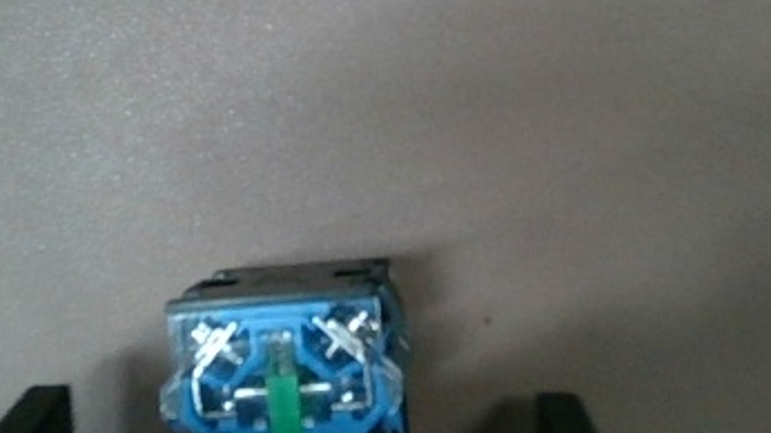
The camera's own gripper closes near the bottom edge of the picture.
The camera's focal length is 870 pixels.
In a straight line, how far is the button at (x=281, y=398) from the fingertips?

I estimate 38 millimeters.

